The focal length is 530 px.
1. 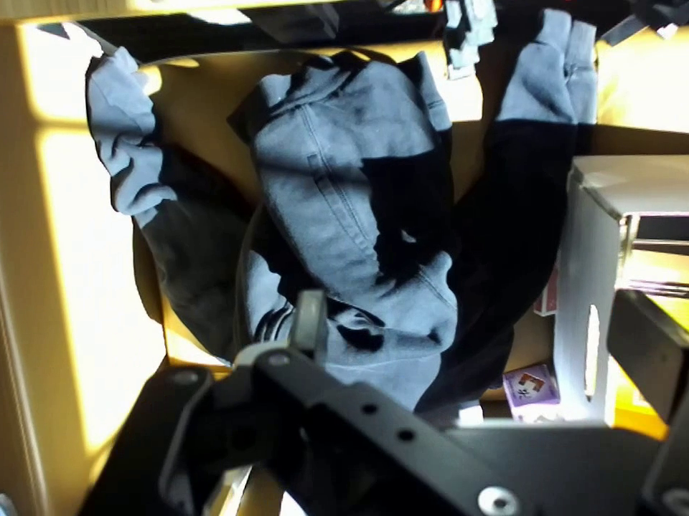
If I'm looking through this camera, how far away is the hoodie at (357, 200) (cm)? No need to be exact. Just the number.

56

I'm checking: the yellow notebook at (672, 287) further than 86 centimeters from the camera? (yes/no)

No

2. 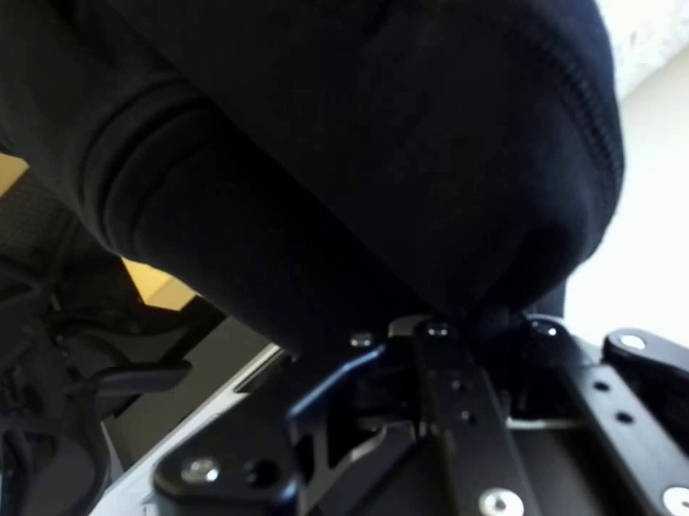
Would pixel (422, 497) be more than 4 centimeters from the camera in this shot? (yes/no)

Yes

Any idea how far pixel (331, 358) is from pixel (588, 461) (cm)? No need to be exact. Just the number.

5

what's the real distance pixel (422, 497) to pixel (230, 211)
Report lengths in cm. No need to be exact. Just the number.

10

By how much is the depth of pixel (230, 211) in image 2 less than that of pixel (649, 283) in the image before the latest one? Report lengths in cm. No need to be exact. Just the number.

35

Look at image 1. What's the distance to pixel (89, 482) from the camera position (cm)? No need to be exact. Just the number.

64

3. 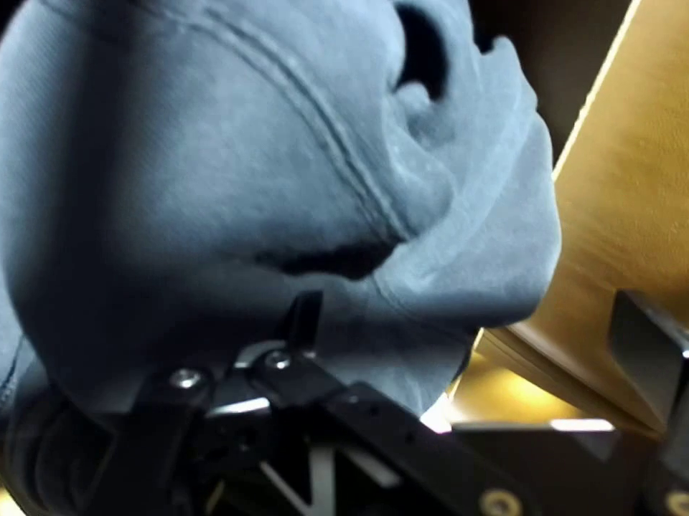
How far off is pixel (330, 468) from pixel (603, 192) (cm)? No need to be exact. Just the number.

30

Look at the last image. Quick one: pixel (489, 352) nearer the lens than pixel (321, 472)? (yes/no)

No

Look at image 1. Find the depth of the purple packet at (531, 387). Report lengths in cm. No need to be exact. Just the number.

70

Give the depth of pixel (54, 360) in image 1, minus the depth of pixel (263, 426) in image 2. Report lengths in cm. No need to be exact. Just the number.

49

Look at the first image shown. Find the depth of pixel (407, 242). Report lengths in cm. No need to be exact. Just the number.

55

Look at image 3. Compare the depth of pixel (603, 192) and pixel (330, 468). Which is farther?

pixel (603, 192)

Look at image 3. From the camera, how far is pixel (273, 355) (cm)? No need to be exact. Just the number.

12

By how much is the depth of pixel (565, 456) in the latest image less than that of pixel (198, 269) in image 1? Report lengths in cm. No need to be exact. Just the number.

68

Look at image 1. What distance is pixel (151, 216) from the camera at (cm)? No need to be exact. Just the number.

76

